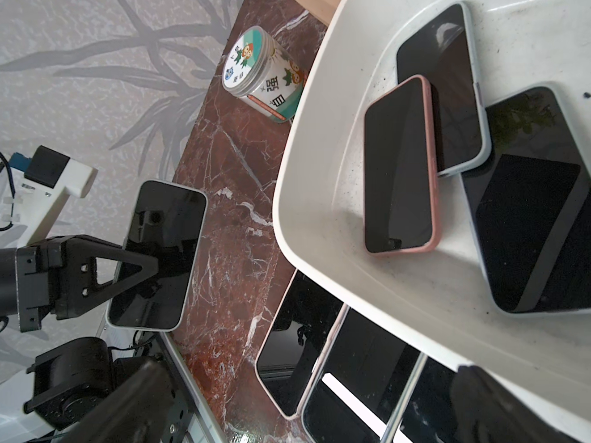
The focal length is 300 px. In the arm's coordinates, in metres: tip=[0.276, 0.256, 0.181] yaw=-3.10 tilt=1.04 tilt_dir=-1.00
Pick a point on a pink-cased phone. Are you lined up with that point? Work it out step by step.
Pink-cased phone: pixel (432, 244)
Where the gripper would land if it went straight down: (427, 359)
Offset right in the picture: about -0.007 m
Offset up in the picture: about 0.070 m
Picture right, in the arm's axes = (cos(yaw), sin(yaw)) = (cos(-3.10), sin(-3.10)) = (-0.999, -0.042)
Picture up, in the arm's axes = (-sin(yaw), cos(yaw)) = (0.042, -0.999)
Move = offset right * picture right + offset up * picture up = -0.007 * (-0.999, -0.042) + 0.070 * (0.042, -0.999) = (0.010, -0.070) m
New position = tip + move = (0.276, 0.256) + (0.010, -0.070) = (0.286, 0.186) m
Distance to move = sqrt(0.010^2 + (-0.070)^2) = 0.071 m
Lined up (within 0.02 m)? 0.071 >= 0.02, so no
